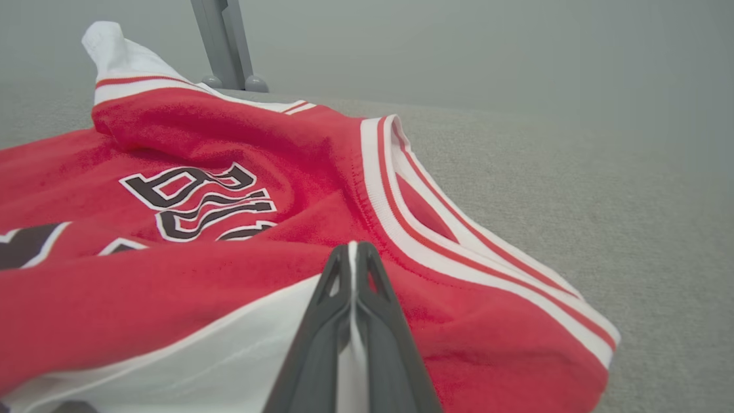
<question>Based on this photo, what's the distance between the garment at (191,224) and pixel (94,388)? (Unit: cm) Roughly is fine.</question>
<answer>roughly 7 cm</answer>
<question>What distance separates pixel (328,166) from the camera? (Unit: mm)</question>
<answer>roughly 160 mm</answer>
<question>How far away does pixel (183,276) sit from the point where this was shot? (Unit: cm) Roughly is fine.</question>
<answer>roughly 9 cm</answer>
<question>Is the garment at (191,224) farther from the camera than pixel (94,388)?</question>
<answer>yes</answer>
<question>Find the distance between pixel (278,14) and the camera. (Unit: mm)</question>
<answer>roughly 460 mm</answer>
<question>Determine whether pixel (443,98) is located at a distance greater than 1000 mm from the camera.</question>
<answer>no</answer>
